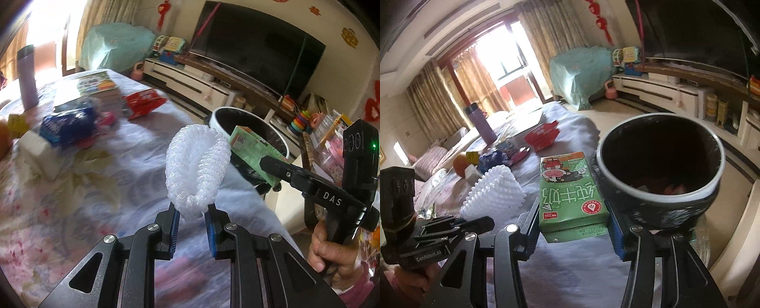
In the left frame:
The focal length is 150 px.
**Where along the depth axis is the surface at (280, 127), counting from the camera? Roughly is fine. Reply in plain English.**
The surface at (280, 127) sits about 95 centimetres away.

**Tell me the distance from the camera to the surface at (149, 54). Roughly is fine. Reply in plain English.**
136 centimetres.

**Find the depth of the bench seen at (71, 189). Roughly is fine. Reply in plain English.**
The camera is 14 centimetres from the bench seen at (71, 189).

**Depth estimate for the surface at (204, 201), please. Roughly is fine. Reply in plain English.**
The camera is 9 centimetres from the surface at (204, 201).

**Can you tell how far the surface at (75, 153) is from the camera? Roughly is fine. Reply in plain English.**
17 centimetres.

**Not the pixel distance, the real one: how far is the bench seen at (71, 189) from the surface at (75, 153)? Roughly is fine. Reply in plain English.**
About 6 centimetres apart.

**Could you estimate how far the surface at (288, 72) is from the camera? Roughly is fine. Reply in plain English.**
Its depth is about 82 centimetres.

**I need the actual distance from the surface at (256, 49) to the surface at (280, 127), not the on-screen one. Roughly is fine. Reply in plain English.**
About 69 centimetres, straight-line.

